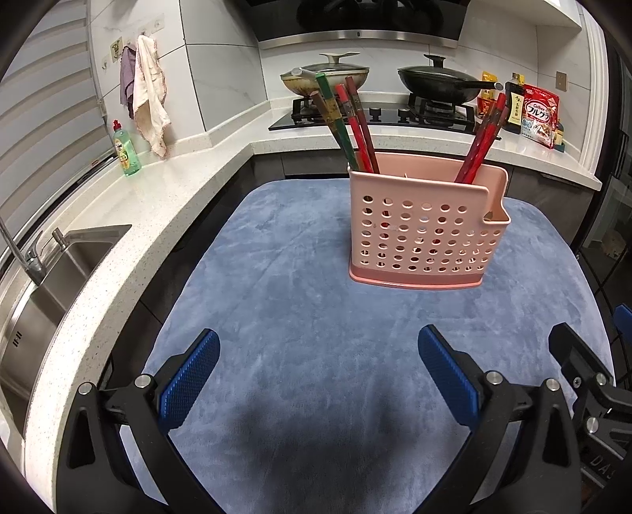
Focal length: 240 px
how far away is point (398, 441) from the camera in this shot about 0.162 metres
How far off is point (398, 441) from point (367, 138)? about 0.295 metres
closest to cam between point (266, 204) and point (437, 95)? point (266, 204)
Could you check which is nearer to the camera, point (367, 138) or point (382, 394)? point (382, 394)
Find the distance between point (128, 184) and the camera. about 0.577 metres
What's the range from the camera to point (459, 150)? about 0.525 metres
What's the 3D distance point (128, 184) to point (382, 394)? about 0.844 metres
